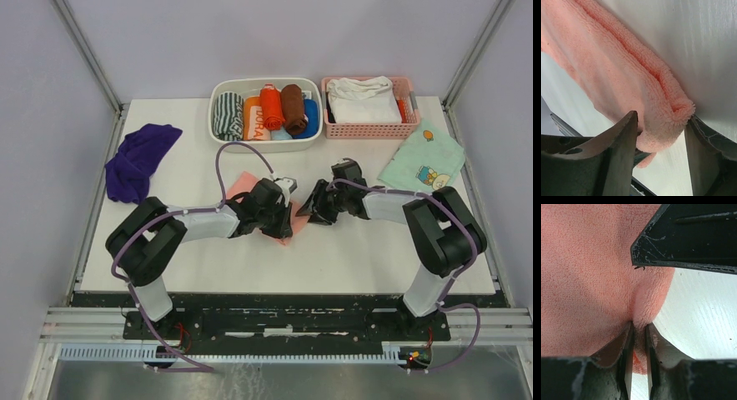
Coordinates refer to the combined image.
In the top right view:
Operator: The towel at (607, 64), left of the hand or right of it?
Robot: left
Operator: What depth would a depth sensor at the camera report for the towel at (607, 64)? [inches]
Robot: 6.4
